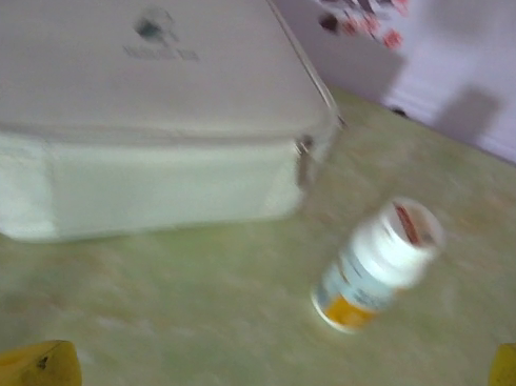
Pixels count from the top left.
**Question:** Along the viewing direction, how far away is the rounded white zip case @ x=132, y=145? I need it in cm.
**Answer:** Roughly 24.1 centimeters.

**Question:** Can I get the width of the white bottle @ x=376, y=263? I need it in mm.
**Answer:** Roughly 47 millimeters.

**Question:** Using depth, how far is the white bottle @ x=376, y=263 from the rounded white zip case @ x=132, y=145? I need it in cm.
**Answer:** Roughly 16.1 centimeters.

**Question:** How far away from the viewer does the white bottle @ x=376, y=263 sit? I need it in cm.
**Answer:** Roughly 25.2 centimeters.

